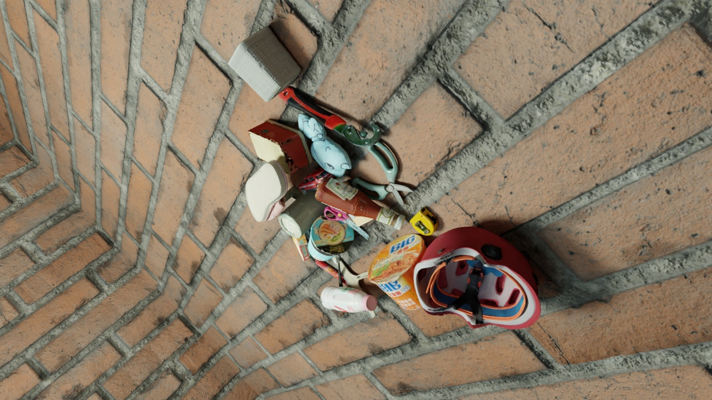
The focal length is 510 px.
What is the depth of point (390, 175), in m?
1.09
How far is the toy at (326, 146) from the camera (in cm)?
113.8
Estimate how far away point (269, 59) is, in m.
1.02
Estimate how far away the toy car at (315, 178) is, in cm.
122.7
